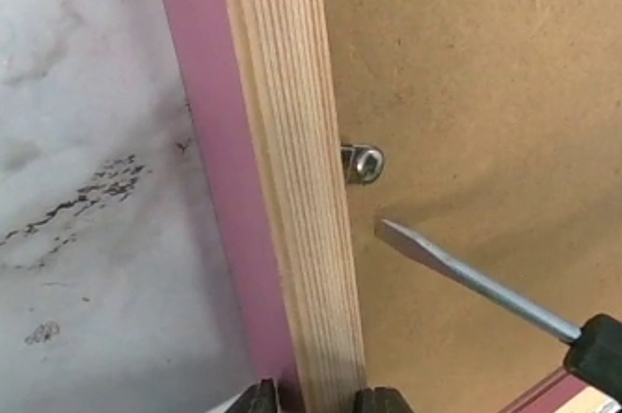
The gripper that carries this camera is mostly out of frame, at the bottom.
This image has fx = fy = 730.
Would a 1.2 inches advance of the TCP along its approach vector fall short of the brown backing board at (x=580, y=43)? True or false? true
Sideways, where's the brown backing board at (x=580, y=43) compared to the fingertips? Around 5.6 centimeters right.
